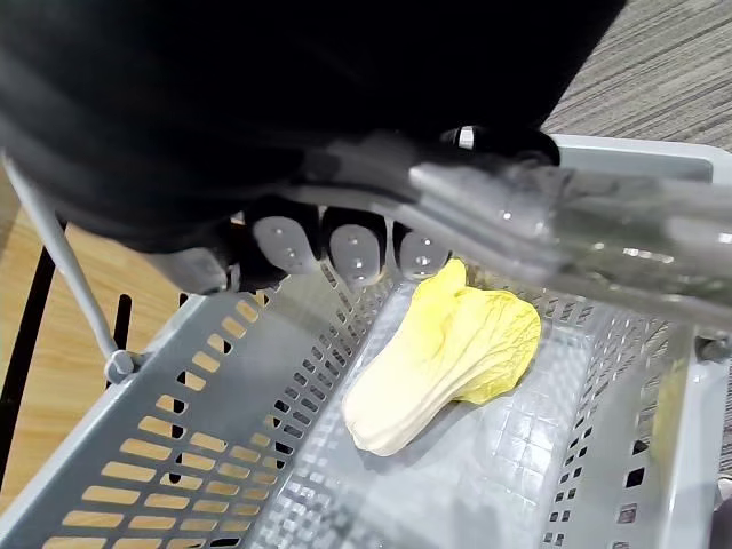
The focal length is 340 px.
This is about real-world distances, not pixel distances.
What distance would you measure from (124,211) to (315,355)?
0.264m

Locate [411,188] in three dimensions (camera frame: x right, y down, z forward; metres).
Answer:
(0.010, -0.018, 0.061)

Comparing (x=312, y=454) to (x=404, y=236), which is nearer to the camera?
(x=404, y=236)

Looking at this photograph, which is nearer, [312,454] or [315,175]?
[315,175]

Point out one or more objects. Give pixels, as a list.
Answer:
- pale yellow cabbage [440,360]

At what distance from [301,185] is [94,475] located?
0.672 feet

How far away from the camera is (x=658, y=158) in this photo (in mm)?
202

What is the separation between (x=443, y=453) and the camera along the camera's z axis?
0.992 ft

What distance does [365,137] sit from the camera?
2.45 inches

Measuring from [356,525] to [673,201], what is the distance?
32.9 centimetres

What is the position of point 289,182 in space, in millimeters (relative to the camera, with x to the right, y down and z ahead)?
(-13, -20, 67)

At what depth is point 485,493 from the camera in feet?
0.922

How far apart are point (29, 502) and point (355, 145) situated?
0.222 meters

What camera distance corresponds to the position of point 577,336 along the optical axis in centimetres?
30.4

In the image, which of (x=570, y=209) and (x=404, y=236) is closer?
(x=570, y=209)

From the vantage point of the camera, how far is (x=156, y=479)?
0.213 m

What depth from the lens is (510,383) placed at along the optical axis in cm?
29.8

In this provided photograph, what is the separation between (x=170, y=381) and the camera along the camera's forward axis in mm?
203
